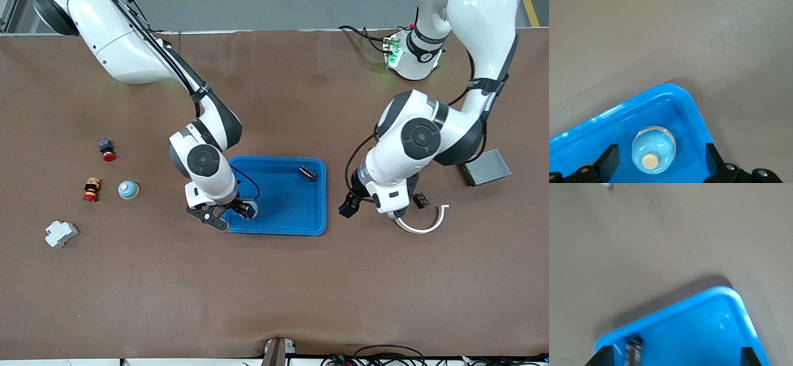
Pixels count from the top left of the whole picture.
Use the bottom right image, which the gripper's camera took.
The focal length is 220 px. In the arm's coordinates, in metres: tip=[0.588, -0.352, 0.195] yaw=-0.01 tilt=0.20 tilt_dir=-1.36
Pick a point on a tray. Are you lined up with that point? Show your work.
Tray: pixel (700, 325)
Where the gripper would land: (678, 281)
Gap right in the image ≈ 0.035 m
Gap up in the image ≈ -0.083 m
Image right, in the arm's axes = (cos(yaw), sin(yaw)) = (cos(-0.01), sin(-0.01)) = (1.000, -0.010)
Image up, in the arm's axes = (-sin(yaw), cos(yaw)) = (0.010, 1.000)
Move = gap right × image right + gap up × image up = 0.035 × (1.000, -0.010) + (-0.083) × (0.010, 1.000) = (0.034, -0.083) m
Goal = tip + move = (0.588, -0.352) + (0.034, -0.083) = (0.622, -0.435) m
Distance to move = √(0.034² + (-0.083)²) = 0.090 m
Lined up (within 0.02 m)? 0.090 ≥ 0.02, so no
